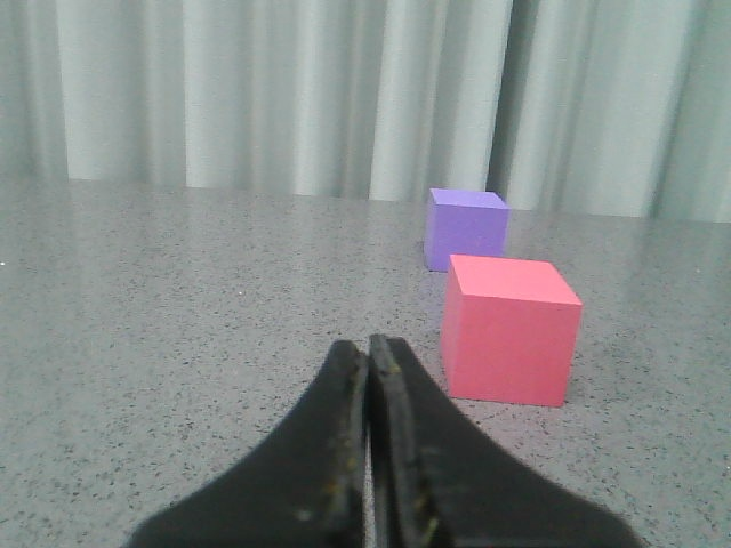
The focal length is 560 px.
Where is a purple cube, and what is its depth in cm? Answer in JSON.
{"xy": [465, 219], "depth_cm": 46.5}
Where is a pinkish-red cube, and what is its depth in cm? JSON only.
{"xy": [511, 308], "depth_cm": 28.1}
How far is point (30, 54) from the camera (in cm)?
67.0
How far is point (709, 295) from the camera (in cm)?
46.5
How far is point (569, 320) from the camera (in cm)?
28.1
